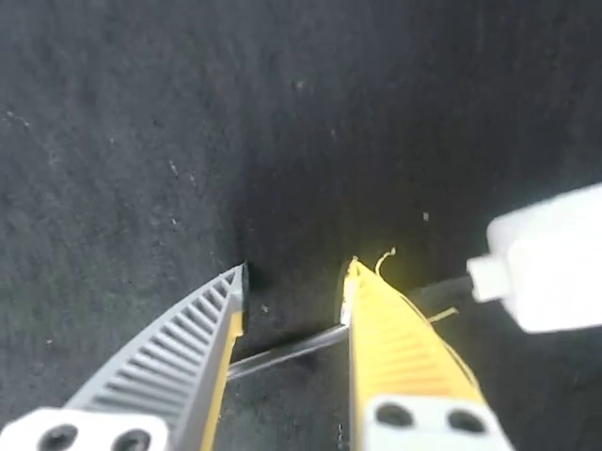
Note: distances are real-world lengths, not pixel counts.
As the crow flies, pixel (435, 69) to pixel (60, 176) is 9.9 cm.
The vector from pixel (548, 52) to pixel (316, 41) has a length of 5.5 cm.
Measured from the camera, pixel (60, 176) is 11.3 cm away.
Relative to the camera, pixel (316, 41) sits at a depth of 10.0 cm.
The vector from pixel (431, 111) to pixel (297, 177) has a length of 3.7 cm.
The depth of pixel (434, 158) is 11.2 cm.
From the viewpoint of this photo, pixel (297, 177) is 11.4 cm away.
